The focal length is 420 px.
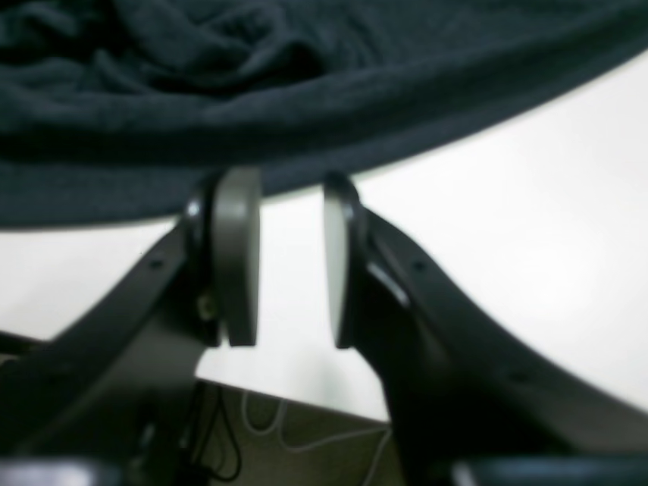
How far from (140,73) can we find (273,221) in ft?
0.260

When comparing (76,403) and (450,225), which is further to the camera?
(450,225)

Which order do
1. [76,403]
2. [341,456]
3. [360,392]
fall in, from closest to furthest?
1. [76,403]
2. [360,392]
3. [341,456]

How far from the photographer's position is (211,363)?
146 millimetres

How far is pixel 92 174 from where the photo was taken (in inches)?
6.13

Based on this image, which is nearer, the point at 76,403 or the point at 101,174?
the point at 76,403

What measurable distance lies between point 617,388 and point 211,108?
7.33 inches

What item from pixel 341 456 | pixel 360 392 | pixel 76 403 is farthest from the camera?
pixel 341 456

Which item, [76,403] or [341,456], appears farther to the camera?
[341,456]

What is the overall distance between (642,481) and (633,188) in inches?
7.28

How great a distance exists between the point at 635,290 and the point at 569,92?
3.62 inches

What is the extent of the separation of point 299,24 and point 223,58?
0.035 metres

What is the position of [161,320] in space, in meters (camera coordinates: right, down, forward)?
(-0.029, 0.014, 0.072)

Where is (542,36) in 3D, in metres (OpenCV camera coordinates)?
(0.095, -0.091, 0.188)

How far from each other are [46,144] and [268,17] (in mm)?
103

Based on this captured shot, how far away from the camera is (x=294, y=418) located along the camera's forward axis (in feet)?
2.804

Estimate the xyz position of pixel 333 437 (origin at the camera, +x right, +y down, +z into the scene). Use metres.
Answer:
(0.017, 0.391, 0.850)

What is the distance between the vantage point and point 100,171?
156mm

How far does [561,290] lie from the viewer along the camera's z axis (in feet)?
0.564

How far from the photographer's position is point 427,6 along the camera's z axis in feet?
0.606

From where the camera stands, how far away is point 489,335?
6.8 centimetres

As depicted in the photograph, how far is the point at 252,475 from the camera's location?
81.0cm

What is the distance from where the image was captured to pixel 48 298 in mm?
145
